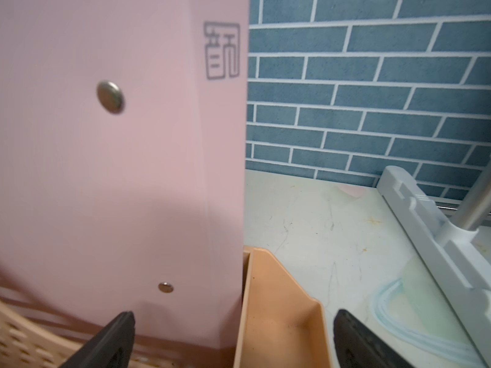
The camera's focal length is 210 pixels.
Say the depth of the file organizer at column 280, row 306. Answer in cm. about 18.5 cm
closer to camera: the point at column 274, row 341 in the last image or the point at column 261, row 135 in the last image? the point at column 274, row 341 in the last image
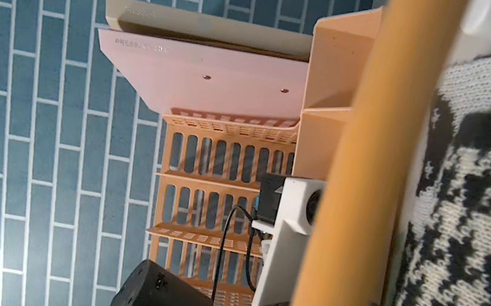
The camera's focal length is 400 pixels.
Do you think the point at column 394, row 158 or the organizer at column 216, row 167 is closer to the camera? the point at column 394, row 158
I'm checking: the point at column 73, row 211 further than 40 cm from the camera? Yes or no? yes
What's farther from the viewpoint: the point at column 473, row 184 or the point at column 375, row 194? the point at column 473, row 184
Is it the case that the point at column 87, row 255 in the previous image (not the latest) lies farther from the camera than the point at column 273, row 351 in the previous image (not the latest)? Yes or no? no
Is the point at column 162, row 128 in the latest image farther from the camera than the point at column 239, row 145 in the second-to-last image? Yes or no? yes
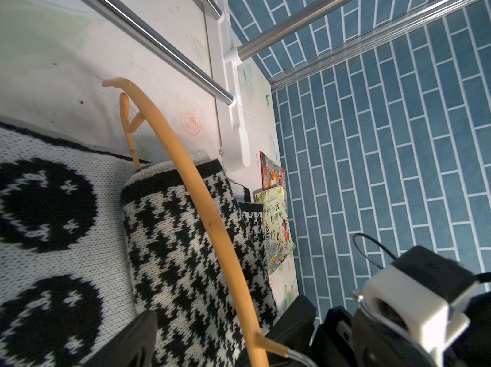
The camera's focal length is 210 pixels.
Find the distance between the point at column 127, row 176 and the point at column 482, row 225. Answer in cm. about 76.4 cm
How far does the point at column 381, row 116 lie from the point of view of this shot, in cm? about 61.8 cm
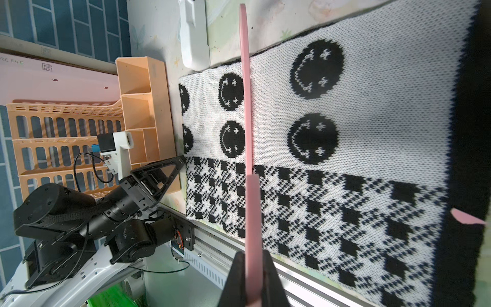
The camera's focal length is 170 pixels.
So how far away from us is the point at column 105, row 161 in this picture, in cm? about 29.7 cm
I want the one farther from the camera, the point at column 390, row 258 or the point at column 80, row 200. the point at column 80, row 200
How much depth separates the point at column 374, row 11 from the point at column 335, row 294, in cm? about 6.7 cm
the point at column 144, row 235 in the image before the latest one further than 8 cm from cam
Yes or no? yes
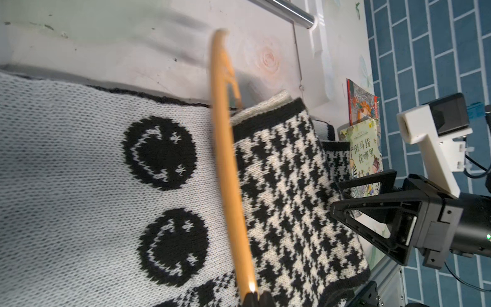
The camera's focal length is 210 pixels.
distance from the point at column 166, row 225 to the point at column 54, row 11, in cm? about 17.1 cm
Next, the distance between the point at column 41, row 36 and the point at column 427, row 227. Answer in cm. about 33.7 cm
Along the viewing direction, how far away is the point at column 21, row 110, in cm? about 13.9 cm
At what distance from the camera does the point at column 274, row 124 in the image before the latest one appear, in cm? about 25.5 cm
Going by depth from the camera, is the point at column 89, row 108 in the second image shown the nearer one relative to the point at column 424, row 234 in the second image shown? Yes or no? no
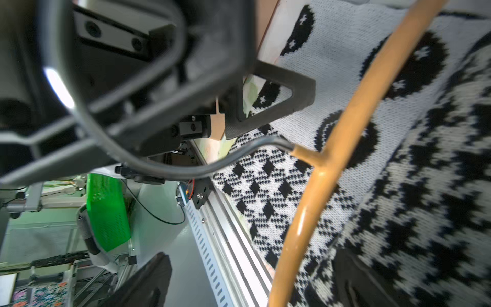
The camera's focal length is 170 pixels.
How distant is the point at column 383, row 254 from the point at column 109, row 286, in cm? about 297.8 cm
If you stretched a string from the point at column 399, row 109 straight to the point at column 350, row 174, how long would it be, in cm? about 6.9 cm
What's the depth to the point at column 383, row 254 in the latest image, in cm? about 14.1 cm
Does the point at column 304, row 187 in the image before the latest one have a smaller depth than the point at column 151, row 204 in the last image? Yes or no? yes
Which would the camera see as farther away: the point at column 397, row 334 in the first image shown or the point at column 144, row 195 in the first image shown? the point at column 397, row 334 in the first image shown
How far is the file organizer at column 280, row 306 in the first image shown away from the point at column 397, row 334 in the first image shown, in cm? about 12.0 cm
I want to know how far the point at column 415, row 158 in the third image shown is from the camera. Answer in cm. about 56.5 cm
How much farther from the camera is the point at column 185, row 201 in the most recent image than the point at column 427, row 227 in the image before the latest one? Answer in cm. 27.8 cm
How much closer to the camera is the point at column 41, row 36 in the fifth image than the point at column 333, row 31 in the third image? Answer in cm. 45.1 cm
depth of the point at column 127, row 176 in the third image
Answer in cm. about 20.1 cm
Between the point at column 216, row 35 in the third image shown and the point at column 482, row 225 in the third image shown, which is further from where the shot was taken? the point at column 482, row 225 in the third image shown
